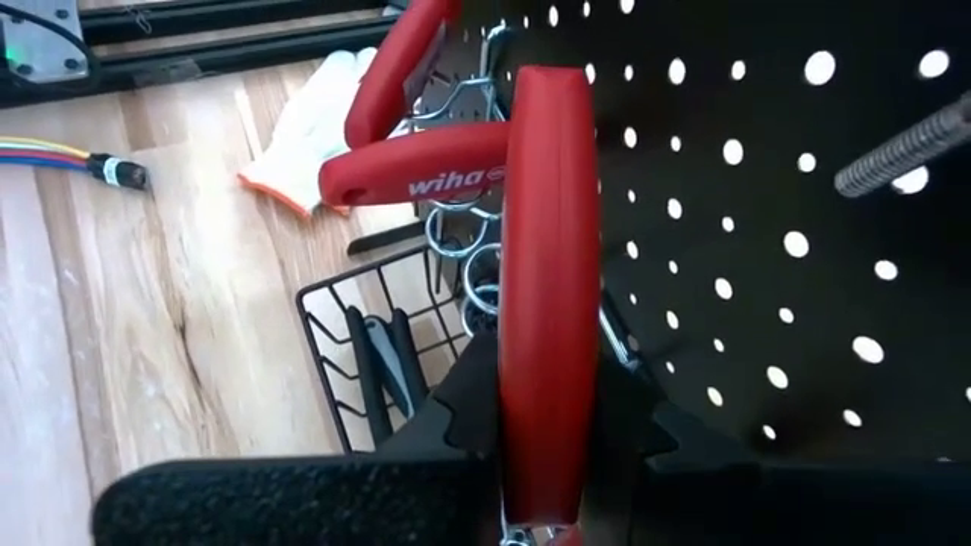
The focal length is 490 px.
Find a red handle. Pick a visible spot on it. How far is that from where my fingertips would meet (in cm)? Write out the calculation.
Where the fingertips would meet: at (537, 362), depth ≈ 10.9 cm
Red handle: at (433, 164), depth ≈ 13.7 cm
Ahead = object depth − fingertip depth = 13.7 − 10.9 = 2.8 cm
Right of the fingertips ≈ -2.6 cm
Down from the fingertips ≈ -5.0 cm
Distance = √(ahead² + right² + down²) = √(2.8² + (-2.6)² + (-5.0)²) = 6.3 cm
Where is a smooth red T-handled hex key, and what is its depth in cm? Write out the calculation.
Pixel: (551, 211)
Opposite edges: (499, 295), (598, 295)
Size in the image = 598 − 499 = 99 px
True size ≈ 1.5 cm
Depth = focal length × true size ÷ size in the image = 490 × 1.5 ÷ 99 = 7.4 cm
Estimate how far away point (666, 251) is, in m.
0.146
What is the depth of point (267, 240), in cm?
38.1
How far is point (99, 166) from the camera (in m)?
0.363
